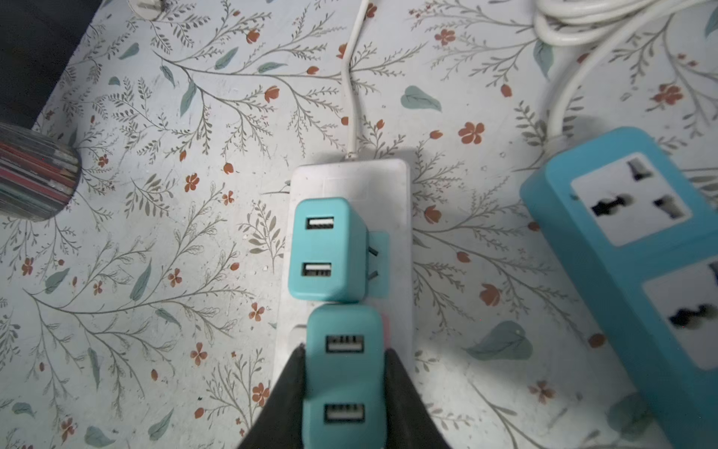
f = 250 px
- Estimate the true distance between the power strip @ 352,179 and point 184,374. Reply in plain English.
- Measured point to point, the power strip @ 352,179 and point 184,374 are 184 mm apart.
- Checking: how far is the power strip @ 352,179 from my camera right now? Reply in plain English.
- The camera sees the power strip @ 352,179 at a depth of 157 mm.
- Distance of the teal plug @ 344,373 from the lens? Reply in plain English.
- Looking through the camera, the teal plug @ 344,373 is about 79 mm away.
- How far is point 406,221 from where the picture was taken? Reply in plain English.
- The estimated depth of point 406,221 from the camera is 143 mm.
